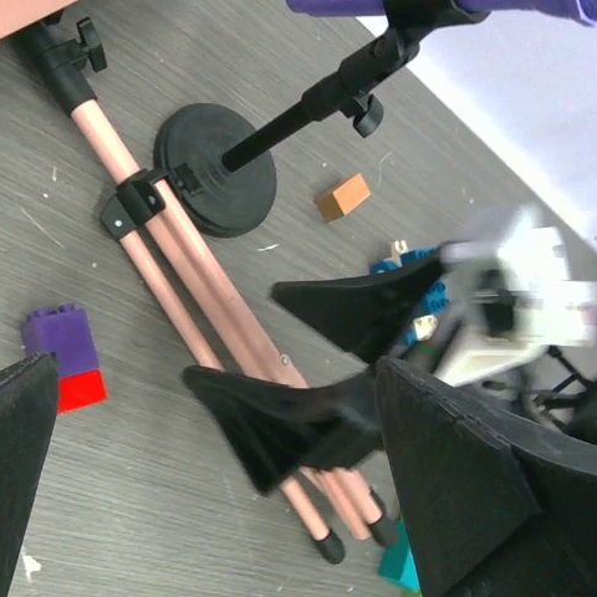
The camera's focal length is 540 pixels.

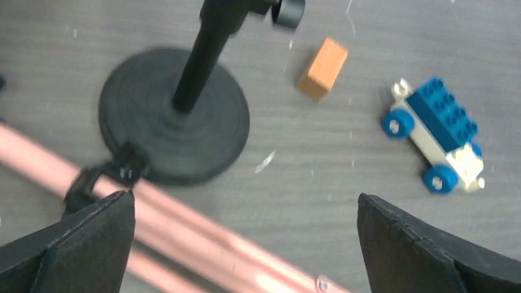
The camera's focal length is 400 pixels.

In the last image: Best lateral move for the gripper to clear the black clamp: right.
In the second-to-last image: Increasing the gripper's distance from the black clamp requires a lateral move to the right.
